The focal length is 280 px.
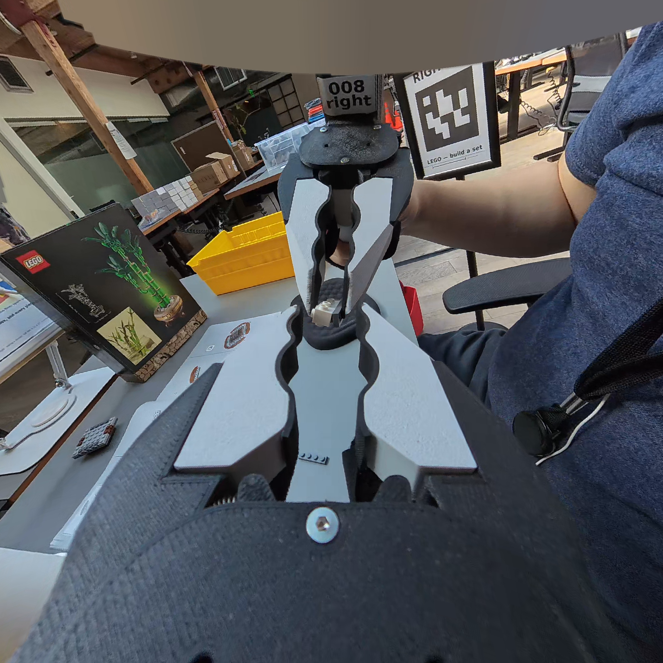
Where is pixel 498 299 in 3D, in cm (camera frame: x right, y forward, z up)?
(27.6, 45.9, 5.2)

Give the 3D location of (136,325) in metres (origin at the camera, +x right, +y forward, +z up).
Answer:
(-0.351, 0.501, 0.011)

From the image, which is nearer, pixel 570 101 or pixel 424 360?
pixel 424 360

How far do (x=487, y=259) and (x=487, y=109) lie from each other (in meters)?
1.20

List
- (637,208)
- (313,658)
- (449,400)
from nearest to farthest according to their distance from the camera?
1. (313,658)
2. (449,400)
3. (637,208)

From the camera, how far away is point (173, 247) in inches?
145.26

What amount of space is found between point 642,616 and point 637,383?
0.469 feet

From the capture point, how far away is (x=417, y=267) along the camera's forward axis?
1938 mm

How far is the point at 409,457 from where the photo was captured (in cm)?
6.5

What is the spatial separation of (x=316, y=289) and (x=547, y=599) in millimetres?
146

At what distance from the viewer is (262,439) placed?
0.227 ft

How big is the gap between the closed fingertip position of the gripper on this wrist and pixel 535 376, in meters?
0.20

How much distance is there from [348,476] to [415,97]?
96.5 cm

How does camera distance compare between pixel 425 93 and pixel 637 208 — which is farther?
pixel 425 93

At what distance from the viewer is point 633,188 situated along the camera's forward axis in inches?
6.87

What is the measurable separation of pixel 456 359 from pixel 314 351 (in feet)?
0.68

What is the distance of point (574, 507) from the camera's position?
19.0 centimetres

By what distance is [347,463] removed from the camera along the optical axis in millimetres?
262

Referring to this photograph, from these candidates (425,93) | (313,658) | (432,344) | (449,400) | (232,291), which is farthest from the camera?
(425,93)

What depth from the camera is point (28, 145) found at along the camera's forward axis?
13.286 ft

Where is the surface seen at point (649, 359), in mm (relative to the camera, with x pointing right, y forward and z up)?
(169, 148, -15)

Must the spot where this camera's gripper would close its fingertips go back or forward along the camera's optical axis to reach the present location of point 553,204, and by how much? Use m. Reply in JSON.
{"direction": "forward", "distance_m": 0.132}

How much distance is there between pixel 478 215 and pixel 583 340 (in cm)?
15.5

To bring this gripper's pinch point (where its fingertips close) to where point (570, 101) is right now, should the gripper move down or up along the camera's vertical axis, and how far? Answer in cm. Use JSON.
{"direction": "up", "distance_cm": 158.9}

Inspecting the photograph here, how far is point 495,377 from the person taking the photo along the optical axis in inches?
11.66

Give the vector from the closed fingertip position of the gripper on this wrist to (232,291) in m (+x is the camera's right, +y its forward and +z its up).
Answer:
(-0.251, 0.556, 0.087)

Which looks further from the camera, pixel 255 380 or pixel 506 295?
pixel 506 295
